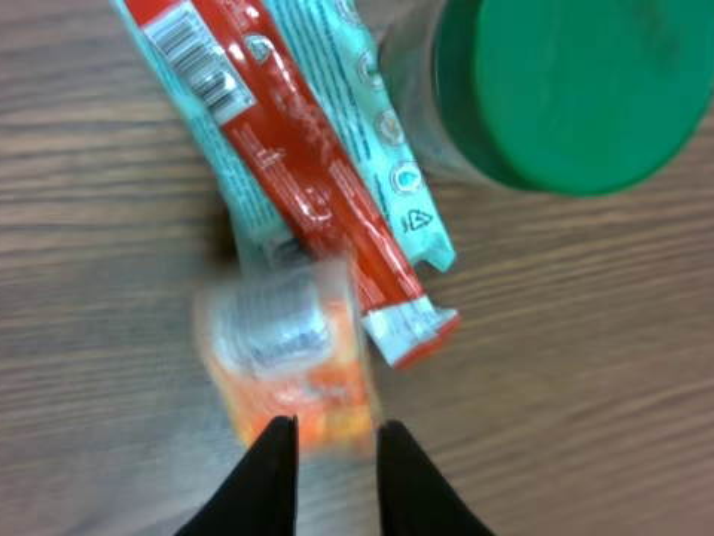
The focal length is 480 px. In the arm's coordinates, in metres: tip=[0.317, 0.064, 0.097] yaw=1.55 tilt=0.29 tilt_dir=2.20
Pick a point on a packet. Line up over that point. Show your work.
Packet: at (327, 37)
Where the gripper would land: (304, 345)
Offset right in the picture ≈ 0.012 m
Offset up in the picture ≈ 0.087 m
Picture right, in the arm's axes = (cos(yaw), sin(yaw)) = (cos(1.55), sin(1.55)) = (0.021, 1.000)
Picture up, in the arm's axes = (-sin(yaw), cos(yaw)) = (-1.000, 0.021)
Move = offset right × picture right + offset up × picture up = 0.012 × (0.021, 1.000) + 0.087 × (-1.000, 0.021) = (-0.087, 0.014) m
Target = tip + move = (0.317, 0.064) + (-0.087, 0.014) = (0.230, 0.078) m
Length of the move = √((-0.087)² + 0.014²) = 0.088 m
Already lined up (within 0.02 m)? 0.088 ≥ 0.02, so no
